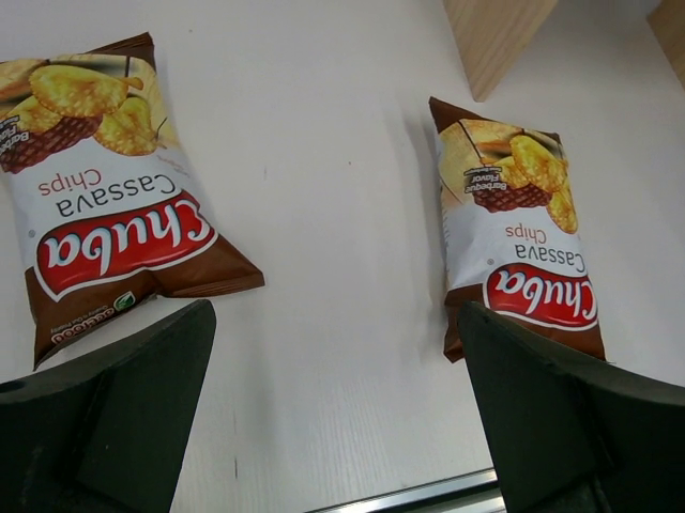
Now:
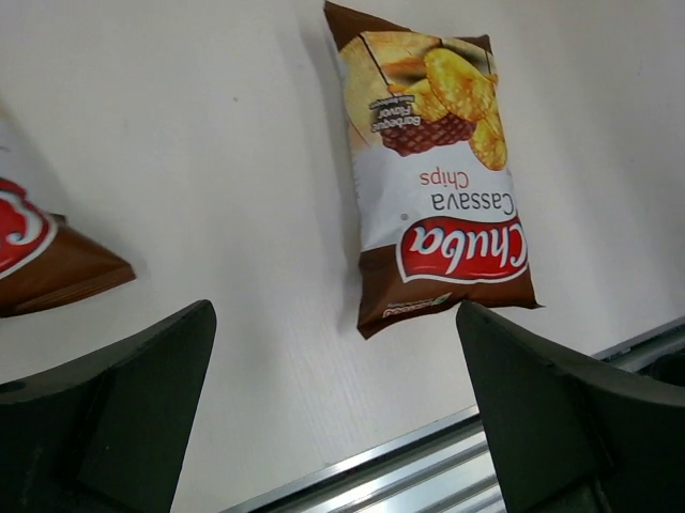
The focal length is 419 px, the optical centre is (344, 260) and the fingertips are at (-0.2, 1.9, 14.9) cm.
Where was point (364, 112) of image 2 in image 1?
[458, 178]
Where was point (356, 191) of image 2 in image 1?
[446, 242]
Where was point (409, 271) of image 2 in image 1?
[494, 307]
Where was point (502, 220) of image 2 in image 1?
[575, 276]
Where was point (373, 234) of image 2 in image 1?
[460, 275]
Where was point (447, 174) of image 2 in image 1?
[529, 230]
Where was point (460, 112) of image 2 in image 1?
[539, 184]
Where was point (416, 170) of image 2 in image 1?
[502, 224]
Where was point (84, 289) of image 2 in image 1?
[225, 286]
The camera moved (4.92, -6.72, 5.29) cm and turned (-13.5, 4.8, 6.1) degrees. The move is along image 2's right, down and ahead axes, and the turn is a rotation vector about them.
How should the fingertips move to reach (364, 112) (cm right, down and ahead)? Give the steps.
In image 1: (458, 178)
Lens distortion: small
With the camera's turn undone = (458, 178) rotated by (13.5, -4.8, -6.1) degrees = (413, 60)
Shift in y = 60 − 112 = -52 px
Pixels from centre = 60 − 260 = -200 px
Depth = (focal length × move down − pixels from centre × move ahead) ÷ shift = (419 × (-6.72) − (-200) × 5.29) ÷ (-52) = (-2815.68 − (-1058)) ÷ (-52) = -1757.68 ÷ (-52) = 33.8 cm
Right of the camera = (x − centre x) × depth ÷ focal length = (364 − 344) × 33.8 ÷ 419 = 1.6 cm
Down from the camera = (y − centre y) × depth ÷ focal length = (112 − 260) × 33.8 ÷ 419 = -11.9 cm
Offset = (right, down, depth) − fingertips = (1.6, -11.9, 33.8) − (-0.2, 1.9, 14.9) = (1.8, -13.8, 18.9) cm
Between the fingers? no
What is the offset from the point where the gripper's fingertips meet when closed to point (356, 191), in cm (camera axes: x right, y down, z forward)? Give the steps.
In image 1: (446, 242)
Lens distortion: small
With the camera's turn undone = (446, 242) rotated by (13.5, -4.8, -6.1) degrees = (405, 132)
Shift in y = 132 − 191 = -59 px
Pixels from centre = 132 − 260 = -128 px
Depth = (focal length × move down − pixels from centre × move ahead) ÷ shift = (419 × (-6.72) − (-128) × 5.29) ÷ (-59) = (-2815.68 − (-677.12)) ÷ (-59) = -2138.56 ÷ (-59) = 36.2 cm
Right of the camera = (x − centre x) × depth ÷ focal length = (356 − 344) × 36.2 ÷ 419 = 1.0 cm
Down from the camera = (y − centre y) × depth ÷ focal length = (191 − 260) × 36.2 ÷ 419 = -6.0 cm
Offset = (right, down, depth) − fingertips = (1.0, -6.0, 36.2) − (-0.2, 1.9, 14.9) = (1.2, -7.9, 21.3) cm
Between the fingers? no
